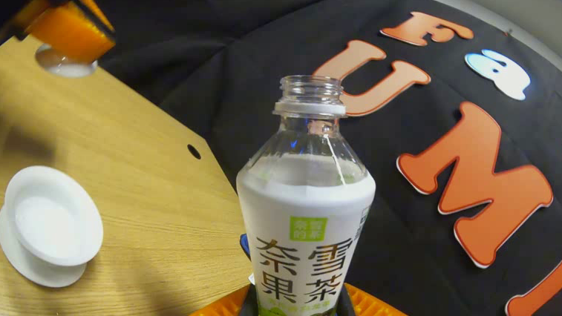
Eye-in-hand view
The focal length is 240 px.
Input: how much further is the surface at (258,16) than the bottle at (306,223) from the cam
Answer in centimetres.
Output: approximately 70.8 cm
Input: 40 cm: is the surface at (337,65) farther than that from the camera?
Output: yep
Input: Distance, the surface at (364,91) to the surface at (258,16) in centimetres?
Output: approximately 56.2 cm
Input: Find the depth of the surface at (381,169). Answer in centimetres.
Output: approximately 49.5 cm
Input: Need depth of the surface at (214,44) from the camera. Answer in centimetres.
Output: approximately 78.4 cm
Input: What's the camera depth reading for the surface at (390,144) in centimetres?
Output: approximately 50.8 cm
